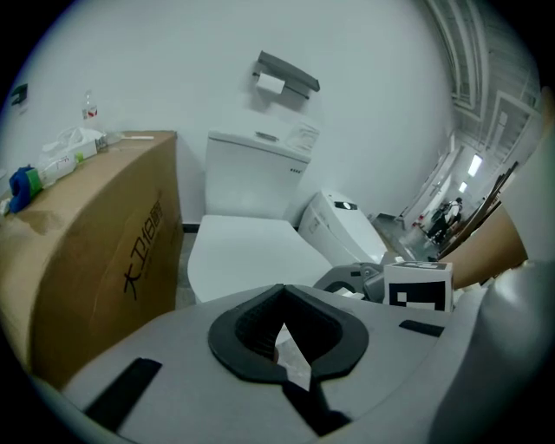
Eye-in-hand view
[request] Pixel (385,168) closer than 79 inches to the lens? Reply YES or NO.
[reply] YES.
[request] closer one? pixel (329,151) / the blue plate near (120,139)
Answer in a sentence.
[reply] I can't spot any blue plate.
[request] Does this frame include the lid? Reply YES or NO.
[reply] YES.
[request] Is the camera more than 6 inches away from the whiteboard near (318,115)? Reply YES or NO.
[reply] I can't find the whiteboard in this picture.
